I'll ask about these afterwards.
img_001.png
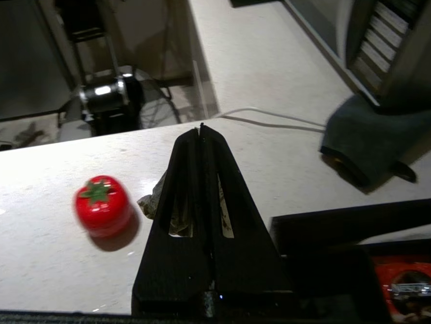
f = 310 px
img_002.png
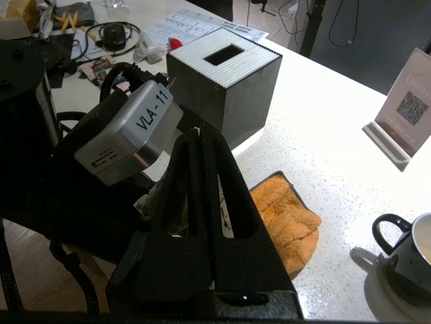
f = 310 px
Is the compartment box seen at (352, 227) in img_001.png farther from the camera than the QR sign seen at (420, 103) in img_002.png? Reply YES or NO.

NO

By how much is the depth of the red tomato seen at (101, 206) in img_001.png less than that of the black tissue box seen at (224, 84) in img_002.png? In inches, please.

2.4

